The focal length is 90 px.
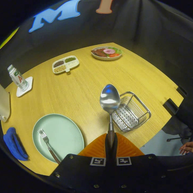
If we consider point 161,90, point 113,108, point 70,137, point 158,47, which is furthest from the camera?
point 158,47

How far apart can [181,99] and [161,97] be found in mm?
157

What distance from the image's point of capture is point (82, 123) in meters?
0.292

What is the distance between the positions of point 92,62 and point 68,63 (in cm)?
15.8

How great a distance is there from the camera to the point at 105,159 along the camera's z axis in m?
0.062

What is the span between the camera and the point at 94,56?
520 mm

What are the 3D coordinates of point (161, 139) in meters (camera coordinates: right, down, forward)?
(0.888, 0.733, 0.824)

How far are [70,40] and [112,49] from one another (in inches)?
13.81

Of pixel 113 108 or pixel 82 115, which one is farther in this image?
pixel 82 115

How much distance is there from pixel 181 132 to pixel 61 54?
6.574 feet

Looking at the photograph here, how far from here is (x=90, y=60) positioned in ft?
1.696

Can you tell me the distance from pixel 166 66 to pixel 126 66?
0.535m

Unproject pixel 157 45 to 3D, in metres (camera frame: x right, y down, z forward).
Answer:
(0.542, -0.582, 0.524)

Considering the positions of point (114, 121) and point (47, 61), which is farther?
point (47, 61)

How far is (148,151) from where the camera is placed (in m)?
0.753

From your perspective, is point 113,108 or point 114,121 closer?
point 113,108

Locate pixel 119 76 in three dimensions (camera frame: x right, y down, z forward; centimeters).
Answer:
(11.6, -11.9, 41.7)

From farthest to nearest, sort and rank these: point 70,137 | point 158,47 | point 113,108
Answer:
point 158,47
point 70,137
point 113,108

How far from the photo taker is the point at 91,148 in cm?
9.0

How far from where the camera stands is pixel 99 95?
1.165 feet

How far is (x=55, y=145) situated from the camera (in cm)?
23.3

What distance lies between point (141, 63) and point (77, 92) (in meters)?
0.475

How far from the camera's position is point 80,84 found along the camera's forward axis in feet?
1.299
